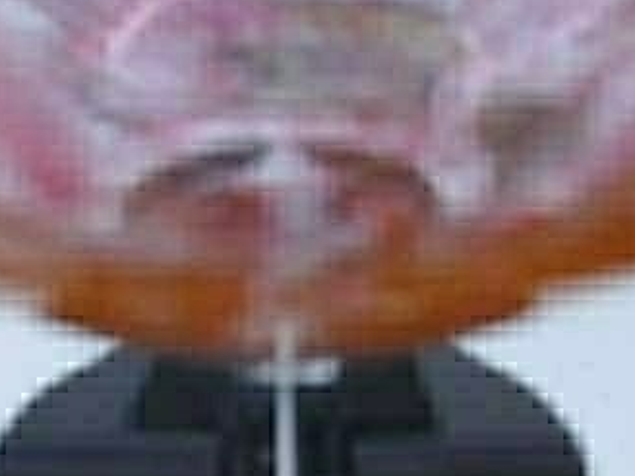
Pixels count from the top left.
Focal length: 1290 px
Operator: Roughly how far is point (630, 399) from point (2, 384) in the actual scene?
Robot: Roughly 27.8cm.
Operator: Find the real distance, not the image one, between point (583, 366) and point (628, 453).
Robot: Approximately 7.1cm.
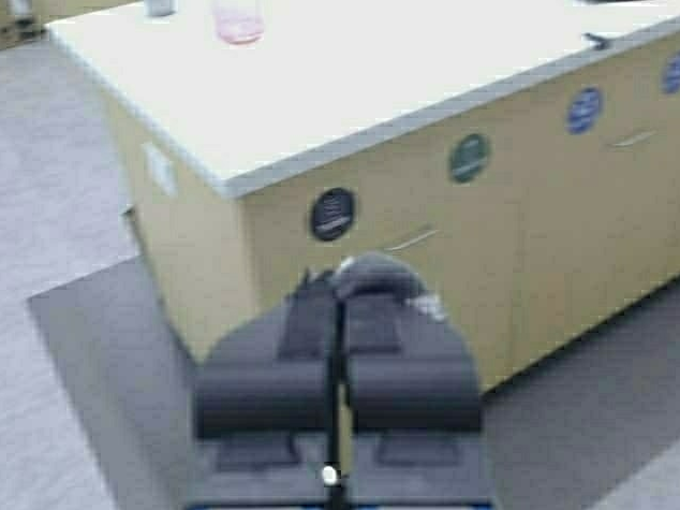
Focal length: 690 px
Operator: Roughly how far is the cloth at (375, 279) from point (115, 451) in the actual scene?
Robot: Roughly 160.4cm.
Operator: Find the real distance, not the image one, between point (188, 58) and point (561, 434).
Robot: Approximately 109.8cm.
